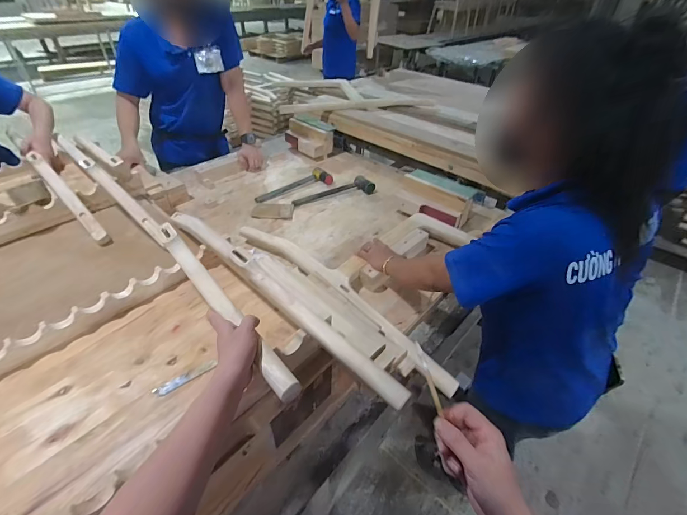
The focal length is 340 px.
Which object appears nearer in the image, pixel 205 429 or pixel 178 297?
pixel 205 429

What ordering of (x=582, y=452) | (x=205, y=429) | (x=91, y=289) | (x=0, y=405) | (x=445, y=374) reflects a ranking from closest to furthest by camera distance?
(x=205, y=429), (x=0, y=405), (x=445, y=374), (x=91, y=289), (x=582, y=452)

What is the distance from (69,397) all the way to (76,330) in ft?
0.425

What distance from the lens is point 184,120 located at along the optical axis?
1.414 m

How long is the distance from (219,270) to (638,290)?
230.4 centimetres

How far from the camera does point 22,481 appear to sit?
0.449m

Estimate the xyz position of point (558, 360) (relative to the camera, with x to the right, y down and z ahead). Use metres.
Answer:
(0.412, 0.197, 0.652)

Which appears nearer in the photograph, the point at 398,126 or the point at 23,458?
the point at 23,458

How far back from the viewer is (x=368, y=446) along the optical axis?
4.291 ft

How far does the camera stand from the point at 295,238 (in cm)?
114.7

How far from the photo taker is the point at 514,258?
0.576m

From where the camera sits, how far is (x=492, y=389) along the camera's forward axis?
83.2 cm

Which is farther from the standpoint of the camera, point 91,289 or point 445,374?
point 91,289

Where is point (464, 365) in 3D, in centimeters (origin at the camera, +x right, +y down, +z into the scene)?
(56.8, 51.0, 160.0)

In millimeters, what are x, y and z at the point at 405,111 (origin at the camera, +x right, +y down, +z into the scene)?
(292, -690, 1601)

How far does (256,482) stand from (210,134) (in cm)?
139.8

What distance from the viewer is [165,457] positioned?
33.3 cm

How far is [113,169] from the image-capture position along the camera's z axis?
95.8 centimetres

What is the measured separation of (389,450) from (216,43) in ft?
5.499

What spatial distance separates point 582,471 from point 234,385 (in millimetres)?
1491

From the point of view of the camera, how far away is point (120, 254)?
2.758 ft

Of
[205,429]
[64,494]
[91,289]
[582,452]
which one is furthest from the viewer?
[582,452]

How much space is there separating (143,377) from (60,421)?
0.116 m
